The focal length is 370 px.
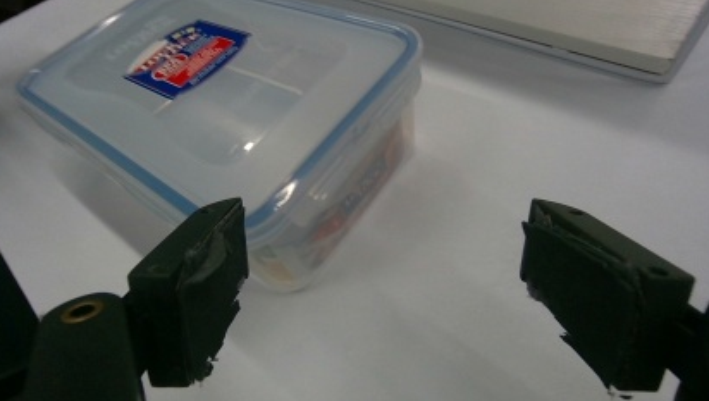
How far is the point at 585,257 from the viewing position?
7.3 centimetres

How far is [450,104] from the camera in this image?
0.228 metres

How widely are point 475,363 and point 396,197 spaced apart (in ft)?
0.287

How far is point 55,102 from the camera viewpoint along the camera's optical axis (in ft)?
0.587

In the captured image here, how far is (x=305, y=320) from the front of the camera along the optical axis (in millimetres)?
170

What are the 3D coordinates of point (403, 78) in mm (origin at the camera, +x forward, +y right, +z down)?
(153, 20, -50)

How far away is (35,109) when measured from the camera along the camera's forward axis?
7.13 inches

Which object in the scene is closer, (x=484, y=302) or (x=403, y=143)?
(x=484, y=302)

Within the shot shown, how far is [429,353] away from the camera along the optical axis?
15.4 cm

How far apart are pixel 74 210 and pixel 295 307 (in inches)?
6.51

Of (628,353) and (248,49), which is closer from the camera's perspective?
(628,353)

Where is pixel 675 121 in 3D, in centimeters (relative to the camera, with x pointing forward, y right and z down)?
(19.4, 16.6, -4.1)

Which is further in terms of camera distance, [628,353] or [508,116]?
[508,116]

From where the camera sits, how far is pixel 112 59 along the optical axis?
18.9cm

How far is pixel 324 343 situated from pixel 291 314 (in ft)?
0.070

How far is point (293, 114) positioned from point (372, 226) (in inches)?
2.89

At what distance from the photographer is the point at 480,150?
0.674ft

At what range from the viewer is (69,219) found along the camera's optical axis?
0.751 feet

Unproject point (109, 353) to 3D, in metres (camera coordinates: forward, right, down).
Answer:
(0.054, -0.036, 0.022)

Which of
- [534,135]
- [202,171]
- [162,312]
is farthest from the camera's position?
[534,135]

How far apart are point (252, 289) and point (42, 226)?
0.505 feet

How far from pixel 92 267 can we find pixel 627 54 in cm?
32.3

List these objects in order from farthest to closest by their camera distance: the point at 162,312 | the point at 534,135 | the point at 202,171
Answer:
the point at 534,135 → the point at 202,171 → the point at 162,312
